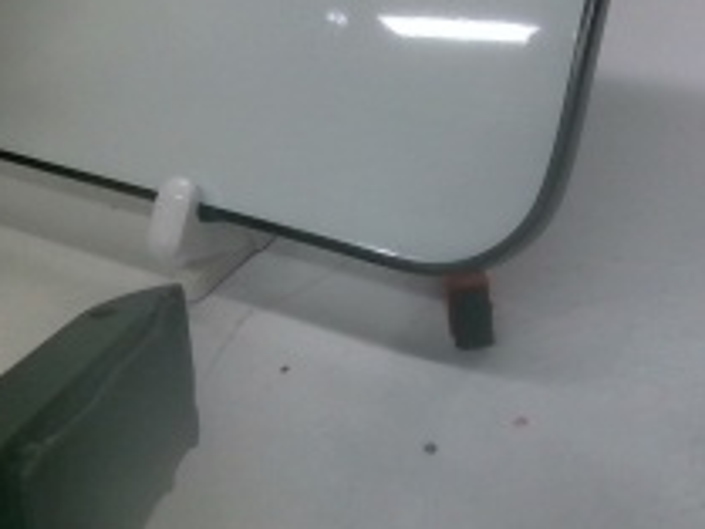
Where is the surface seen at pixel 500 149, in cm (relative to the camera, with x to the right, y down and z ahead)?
(3.4, -2.6, 16.6)

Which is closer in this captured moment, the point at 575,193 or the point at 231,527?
the point at 231,527

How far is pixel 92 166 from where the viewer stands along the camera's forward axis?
0.752 feet

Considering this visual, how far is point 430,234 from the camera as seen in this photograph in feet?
0.57

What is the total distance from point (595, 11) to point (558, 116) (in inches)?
0.96

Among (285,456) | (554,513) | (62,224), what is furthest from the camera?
(62,224)

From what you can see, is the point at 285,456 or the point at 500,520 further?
the point at 285,456

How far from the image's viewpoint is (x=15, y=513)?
64mm

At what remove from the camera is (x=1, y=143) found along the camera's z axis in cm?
25.0

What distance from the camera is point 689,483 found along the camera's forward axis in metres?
0.15

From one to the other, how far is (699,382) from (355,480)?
3.44 inches

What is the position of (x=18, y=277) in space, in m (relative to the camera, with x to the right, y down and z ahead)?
(-0.102, 0.004, 0.242)

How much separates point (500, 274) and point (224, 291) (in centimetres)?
8.1

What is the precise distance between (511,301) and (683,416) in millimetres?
56

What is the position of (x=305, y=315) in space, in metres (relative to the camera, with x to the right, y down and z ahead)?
(-0.012, 0.014, 0.210)

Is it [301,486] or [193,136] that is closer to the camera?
[301,486]

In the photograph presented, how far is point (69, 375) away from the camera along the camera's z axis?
0.07 meters

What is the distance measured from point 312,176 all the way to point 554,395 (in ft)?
0.27

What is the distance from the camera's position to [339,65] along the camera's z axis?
0.617 feet

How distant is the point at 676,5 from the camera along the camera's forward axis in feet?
1.06

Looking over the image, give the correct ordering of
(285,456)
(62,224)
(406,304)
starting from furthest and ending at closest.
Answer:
(62,224) → (406,304) → (285,456)

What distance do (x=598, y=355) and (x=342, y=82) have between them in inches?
3.77

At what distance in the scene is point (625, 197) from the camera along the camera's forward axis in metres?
0.23
